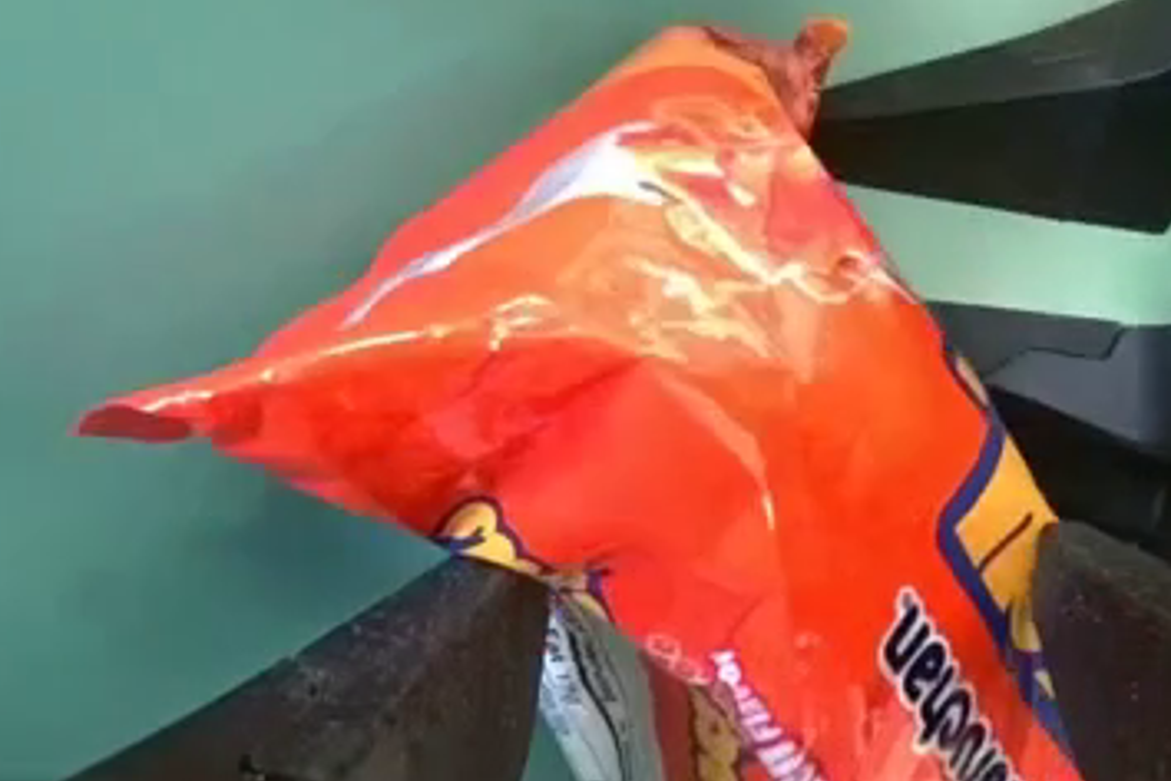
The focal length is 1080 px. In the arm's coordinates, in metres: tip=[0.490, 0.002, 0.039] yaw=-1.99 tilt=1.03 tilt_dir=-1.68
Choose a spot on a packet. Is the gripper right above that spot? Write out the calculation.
Packet: at (633, 385)
Spot straight below the gripper: (796, 569)
Offset right in the image ~ -0.026 m
Offset up in the image ~ 0.020 m
Image right, in the arm's axes = (cos(yaw), sin(yaw)) = (cos(-1.99), sin(-1.99)) = (-0.407, -0.913)
Image up, in the arm's axes = (-sin(yaw), cos(yaw)) = (0.913, -0.407)
Move = offset right * image right + offset up * image up = -0.026 * (-0.407, -0.913) + 0.020 * (0.913, -0.407) = (0.029, 0.016) m
Goal = tip + move = (0.490, 0.002) + (0.029, 0.016) = (0.519, 0.018) m
Distance to move = sqrt(0.029**2 + 0.016**2) = 0.033 m
Lined up (within 0.02 m)? 0.033 >= 0.02, so no
